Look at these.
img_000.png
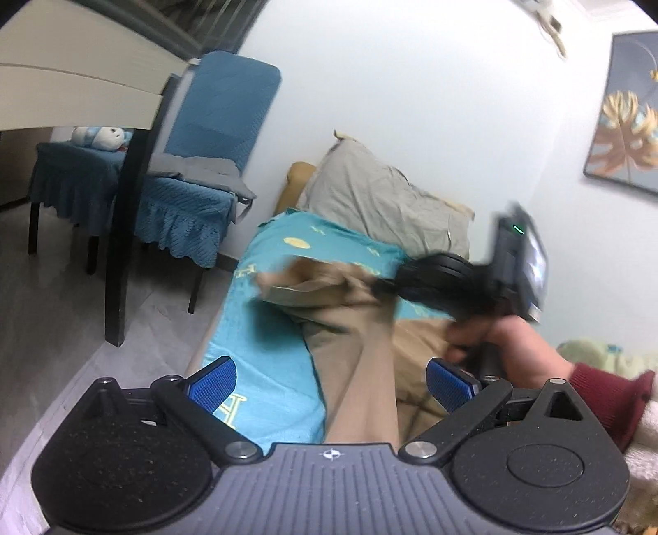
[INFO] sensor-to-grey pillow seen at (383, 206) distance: 112.1 cm
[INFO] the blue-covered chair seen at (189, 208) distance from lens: 87.7 cm
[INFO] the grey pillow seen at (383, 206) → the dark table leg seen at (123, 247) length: 88.4 cm
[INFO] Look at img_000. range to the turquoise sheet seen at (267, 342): 38.1 cm
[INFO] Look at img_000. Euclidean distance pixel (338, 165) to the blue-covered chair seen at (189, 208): 56.7 cm
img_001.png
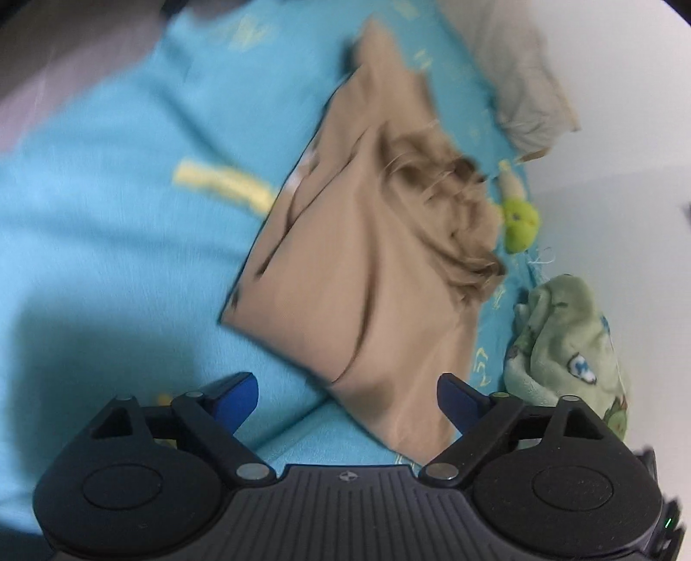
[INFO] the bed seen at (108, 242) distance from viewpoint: 11.3 cm
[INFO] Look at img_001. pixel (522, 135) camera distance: 93.8 cm
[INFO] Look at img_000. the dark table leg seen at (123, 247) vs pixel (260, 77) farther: Pixel (260, 77)
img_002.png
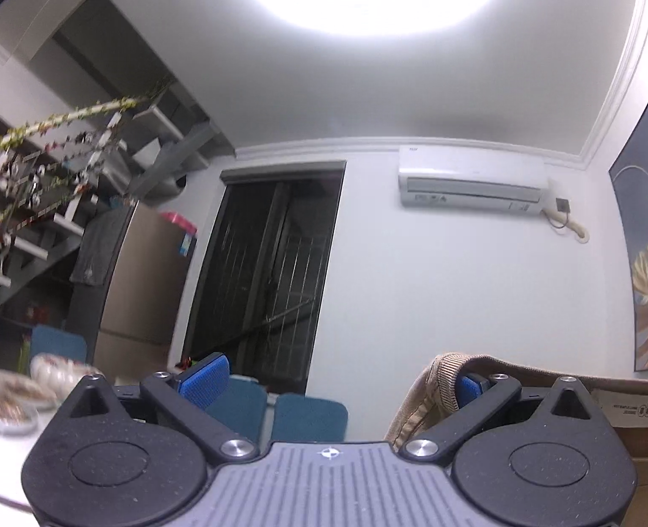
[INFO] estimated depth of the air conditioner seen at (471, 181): 146.3 cm
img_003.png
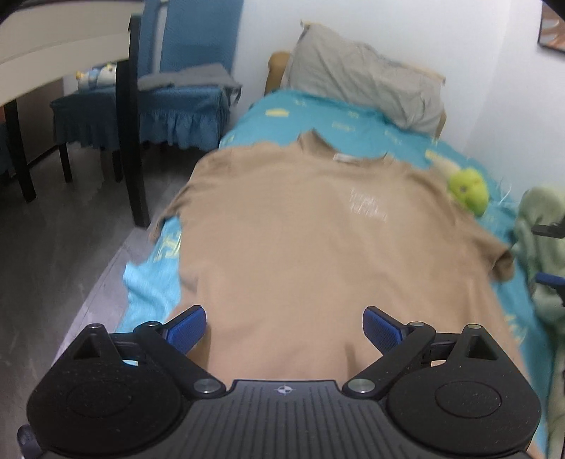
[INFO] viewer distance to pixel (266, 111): 72.2 cm
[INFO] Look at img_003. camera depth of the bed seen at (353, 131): 72.3 cm
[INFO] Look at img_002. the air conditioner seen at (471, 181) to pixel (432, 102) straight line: 49.3 cm
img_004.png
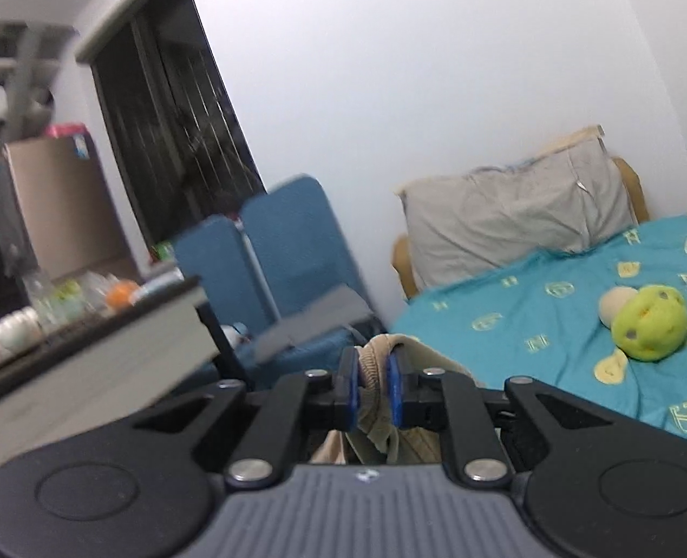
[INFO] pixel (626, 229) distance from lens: 88.6 cm
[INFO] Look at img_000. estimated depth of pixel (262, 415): 27.0 cm
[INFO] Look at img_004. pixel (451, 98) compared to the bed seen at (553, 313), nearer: The bed seen at (553, 313)
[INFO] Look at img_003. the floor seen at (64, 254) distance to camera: 69.2 cm
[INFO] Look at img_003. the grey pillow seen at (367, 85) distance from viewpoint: 89.8 cm
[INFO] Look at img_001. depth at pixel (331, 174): 23.4 cm
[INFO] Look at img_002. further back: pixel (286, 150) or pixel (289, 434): Pixel (286, 150)
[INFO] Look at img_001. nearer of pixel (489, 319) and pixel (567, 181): Pixel (489, 319)
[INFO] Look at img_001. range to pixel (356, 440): 21.5 cm
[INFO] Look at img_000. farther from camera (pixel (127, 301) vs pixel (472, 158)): Pixel (472, 158)
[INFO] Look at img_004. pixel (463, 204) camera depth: 113.6 cm
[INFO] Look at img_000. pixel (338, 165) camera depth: 110.5 cm
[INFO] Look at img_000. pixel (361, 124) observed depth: 117.6 cm
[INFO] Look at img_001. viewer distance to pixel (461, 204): 38.7 cm
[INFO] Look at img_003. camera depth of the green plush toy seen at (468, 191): 51.5 cm
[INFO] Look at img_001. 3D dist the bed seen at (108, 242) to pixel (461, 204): 38.6 cm
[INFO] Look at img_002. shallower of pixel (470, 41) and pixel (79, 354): Pixel (470, 41)
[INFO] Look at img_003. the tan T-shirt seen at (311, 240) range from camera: 31.9 cm
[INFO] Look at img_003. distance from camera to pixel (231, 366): 18.7 cm
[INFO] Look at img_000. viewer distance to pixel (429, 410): 35.9 cm
